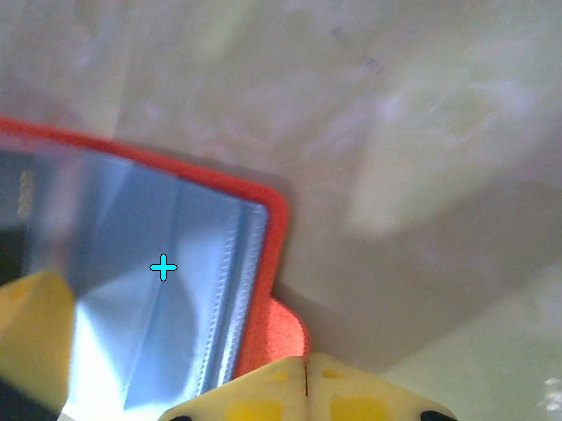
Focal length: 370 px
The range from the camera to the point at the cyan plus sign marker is 12.0cm.
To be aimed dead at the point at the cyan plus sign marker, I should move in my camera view up.
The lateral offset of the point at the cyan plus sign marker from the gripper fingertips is 4.6cm to the left.
